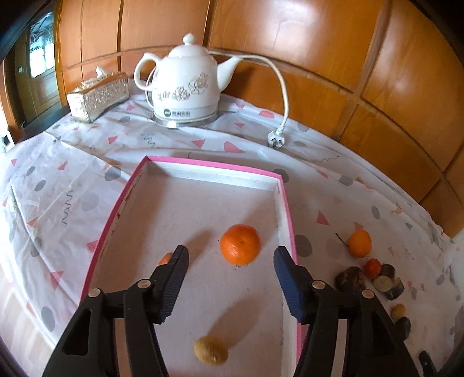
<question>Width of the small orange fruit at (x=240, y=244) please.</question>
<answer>0.038 m.</answer>
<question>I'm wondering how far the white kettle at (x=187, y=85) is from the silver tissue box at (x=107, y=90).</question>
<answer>0.278 m.</answer>
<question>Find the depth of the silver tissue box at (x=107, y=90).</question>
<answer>0.324 m.</answer>
